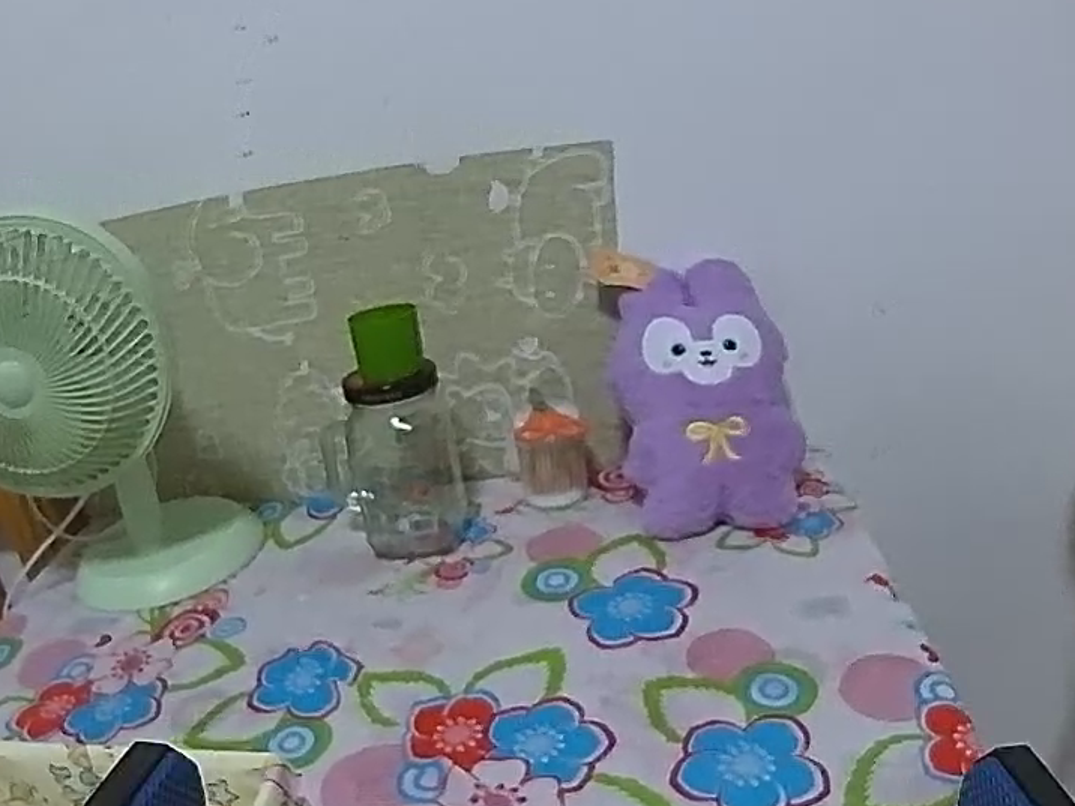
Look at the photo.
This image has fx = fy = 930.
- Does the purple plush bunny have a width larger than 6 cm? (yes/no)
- yes
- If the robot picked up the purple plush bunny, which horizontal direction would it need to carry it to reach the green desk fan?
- left
